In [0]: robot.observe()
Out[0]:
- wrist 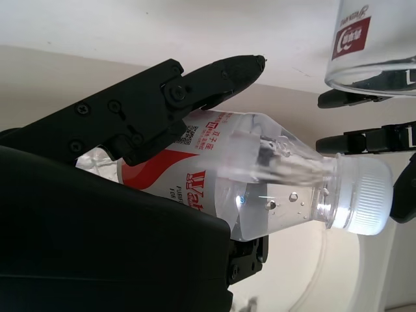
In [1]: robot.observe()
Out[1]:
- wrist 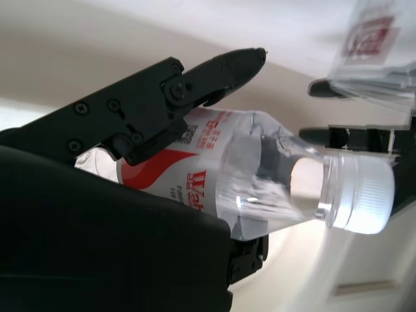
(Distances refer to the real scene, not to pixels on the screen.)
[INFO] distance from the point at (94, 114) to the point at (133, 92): 0.013 m
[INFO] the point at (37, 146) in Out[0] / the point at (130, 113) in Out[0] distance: 0.026 m
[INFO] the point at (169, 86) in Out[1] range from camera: 0.083 m
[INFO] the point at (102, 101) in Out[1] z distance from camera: 0.073 m
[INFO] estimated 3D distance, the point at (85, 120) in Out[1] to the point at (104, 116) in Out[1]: 0.005 m
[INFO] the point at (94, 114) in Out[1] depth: 0.072 m
